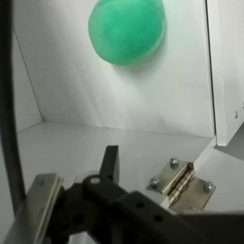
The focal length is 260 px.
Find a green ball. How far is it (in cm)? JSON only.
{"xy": [127, 30], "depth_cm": 19.9}
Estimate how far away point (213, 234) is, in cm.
8.3
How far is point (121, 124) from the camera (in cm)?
30.7
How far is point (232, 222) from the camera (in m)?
0.092
